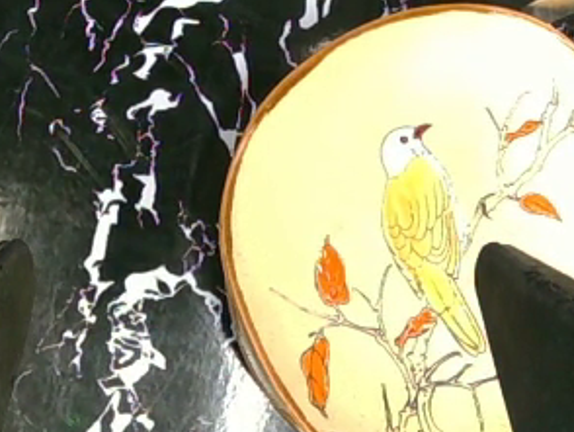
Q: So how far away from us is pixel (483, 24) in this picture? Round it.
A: 13in.
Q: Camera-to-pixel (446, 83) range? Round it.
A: 13in.
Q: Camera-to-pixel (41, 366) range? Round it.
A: 12in.
